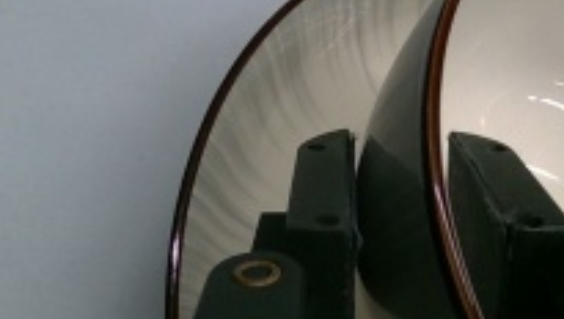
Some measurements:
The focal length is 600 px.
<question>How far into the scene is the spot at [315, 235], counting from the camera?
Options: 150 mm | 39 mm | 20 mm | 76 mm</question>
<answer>76 mm</answer>
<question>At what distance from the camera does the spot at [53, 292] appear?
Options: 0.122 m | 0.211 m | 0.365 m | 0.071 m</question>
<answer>0.122 m</answer>
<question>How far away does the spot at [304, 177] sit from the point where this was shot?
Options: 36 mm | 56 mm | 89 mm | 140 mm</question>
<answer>89 mm</answer>
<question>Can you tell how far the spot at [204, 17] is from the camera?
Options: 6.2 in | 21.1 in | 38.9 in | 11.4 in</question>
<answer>6.2 in</answer>
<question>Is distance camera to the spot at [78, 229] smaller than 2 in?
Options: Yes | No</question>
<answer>No</answer>
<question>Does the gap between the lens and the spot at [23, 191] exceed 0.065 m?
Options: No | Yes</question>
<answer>Yes</answer>
